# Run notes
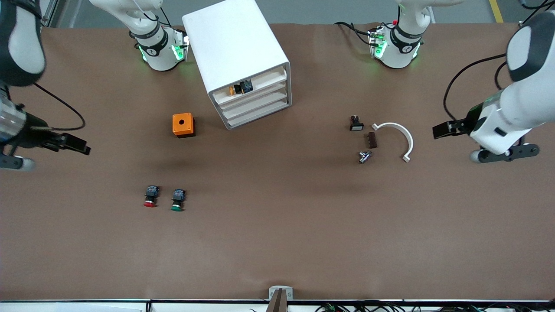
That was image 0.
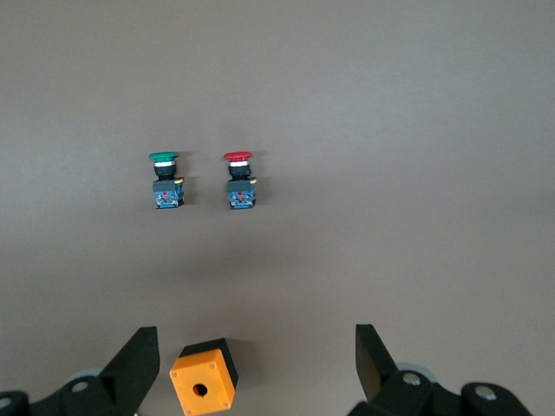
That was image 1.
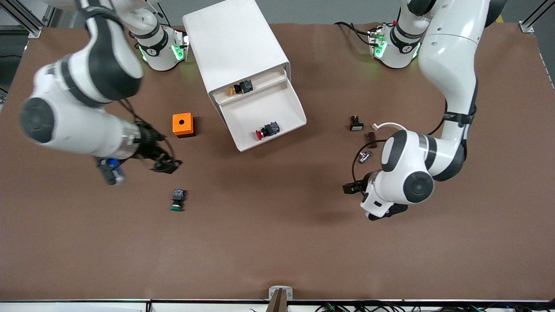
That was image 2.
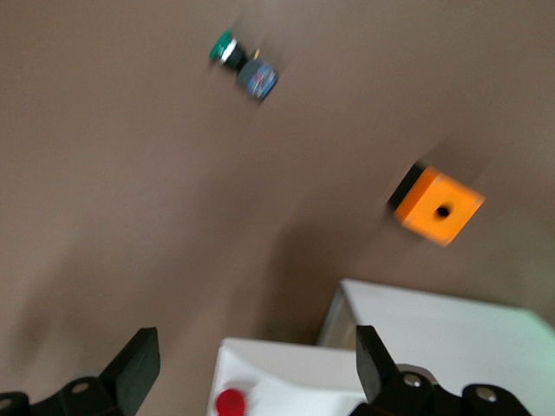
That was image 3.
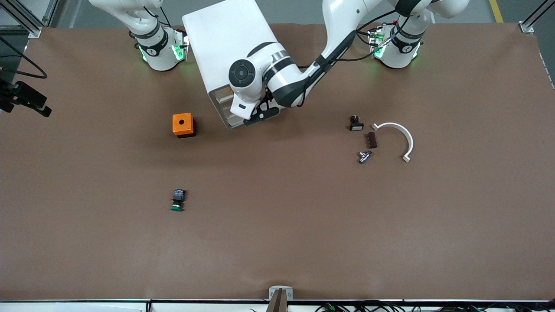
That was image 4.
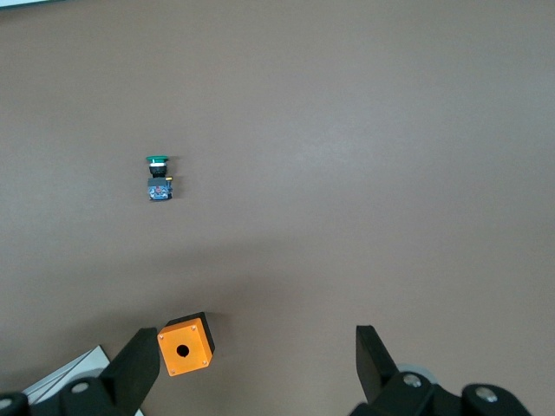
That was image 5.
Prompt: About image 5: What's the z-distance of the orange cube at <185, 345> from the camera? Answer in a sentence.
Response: The camera is 57.8 centimetres from the orange cube at <185, 345>.

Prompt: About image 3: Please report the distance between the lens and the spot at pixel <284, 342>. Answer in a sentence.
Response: I'd say 59.2 centimetres.

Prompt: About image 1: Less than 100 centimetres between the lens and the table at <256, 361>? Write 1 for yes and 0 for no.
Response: 1

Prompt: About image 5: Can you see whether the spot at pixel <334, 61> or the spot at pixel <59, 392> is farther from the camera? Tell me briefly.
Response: the spot at pixel <334, 61>

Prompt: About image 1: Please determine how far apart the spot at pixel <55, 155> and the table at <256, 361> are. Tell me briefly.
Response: Roughly 44.4 centimetres.

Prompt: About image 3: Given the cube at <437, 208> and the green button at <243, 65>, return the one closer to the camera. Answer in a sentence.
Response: It looks like the green button is nearer.

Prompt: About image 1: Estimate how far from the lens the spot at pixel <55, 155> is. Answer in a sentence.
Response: That's 49.9 centimetres.

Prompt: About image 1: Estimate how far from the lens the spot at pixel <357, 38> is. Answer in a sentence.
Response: The depth is 44.2 centimetres.

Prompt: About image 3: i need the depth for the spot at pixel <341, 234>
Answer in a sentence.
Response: It's about 50.8 centimetres away.

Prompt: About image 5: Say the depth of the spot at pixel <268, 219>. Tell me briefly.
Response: Estimated at 62.6 centimetres.

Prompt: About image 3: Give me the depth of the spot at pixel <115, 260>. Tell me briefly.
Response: About 50.3 centimetres from the camera.

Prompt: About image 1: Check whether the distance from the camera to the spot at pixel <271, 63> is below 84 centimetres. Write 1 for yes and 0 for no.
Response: 1

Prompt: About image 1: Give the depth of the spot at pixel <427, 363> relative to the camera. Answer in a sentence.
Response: Its depth is about 52.1 centimetres.

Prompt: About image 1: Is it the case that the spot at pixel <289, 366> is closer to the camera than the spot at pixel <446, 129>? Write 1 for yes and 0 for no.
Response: 0

